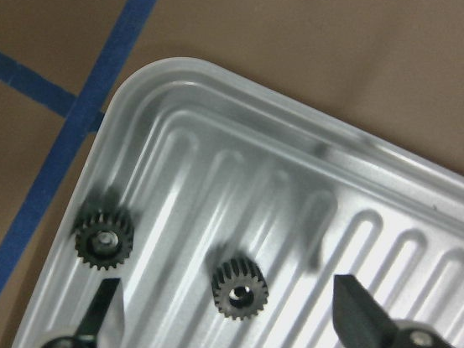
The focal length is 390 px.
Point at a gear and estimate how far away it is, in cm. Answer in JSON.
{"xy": [239, 284], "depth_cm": 14.8}
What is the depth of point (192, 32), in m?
0.147
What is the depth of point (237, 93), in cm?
14.7
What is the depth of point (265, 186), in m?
0.153
